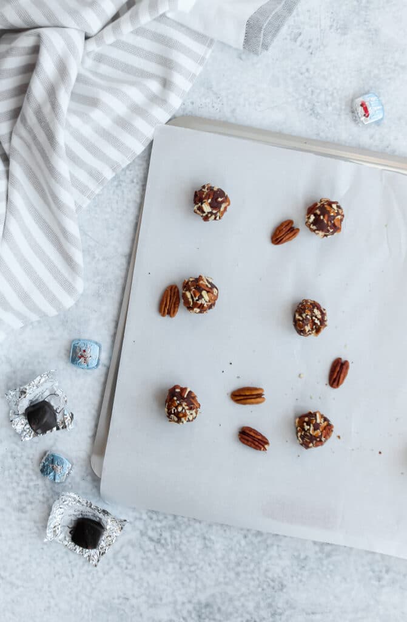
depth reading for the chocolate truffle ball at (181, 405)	64.2 centimeters
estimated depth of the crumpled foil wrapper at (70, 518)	66.7 centimeters
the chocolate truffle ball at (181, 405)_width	2.9 centimeters
